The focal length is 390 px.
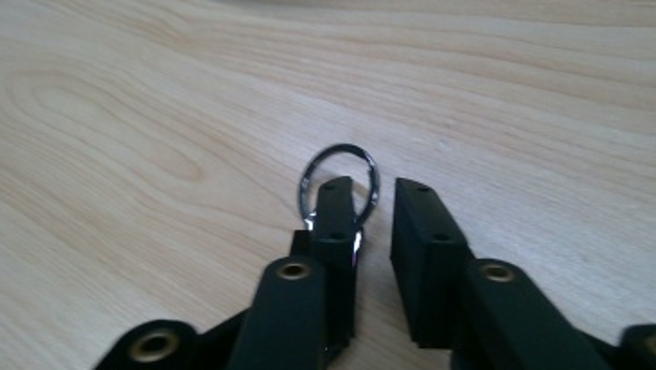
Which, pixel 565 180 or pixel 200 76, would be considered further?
pixel 200 76

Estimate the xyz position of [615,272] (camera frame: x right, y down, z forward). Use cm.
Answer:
(8.0, 2.4, 10.4)

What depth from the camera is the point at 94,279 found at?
0.131 meters

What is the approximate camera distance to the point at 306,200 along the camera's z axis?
0.131 meters

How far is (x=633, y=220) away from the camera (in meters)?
0.110

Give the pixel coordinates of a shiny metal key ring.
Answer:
(374, 184)

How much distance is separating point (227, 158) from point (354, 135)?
4.8cm

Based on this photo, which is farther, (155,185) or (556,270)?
(155,185)

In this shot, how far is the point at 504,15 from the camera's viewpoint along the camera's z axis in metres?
0.156

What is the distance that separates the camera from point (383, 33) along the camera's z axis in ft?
0.532

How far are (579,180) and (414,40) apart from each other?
8.1 centimetres

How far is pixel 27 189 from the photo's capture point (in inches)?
6.10

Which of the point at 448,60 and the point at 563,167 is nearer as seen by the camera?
the point at 563,167

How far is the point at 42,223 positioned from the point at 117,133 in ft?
0.141

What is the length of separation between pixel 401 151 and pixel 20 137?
0.160 metres

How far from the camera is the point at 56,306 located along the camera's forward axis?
0.129 m

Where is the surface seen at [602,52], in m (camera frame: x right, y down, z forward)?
(0.100, -0.048, 0.139)

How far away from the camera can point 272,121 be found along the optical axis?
0.150m
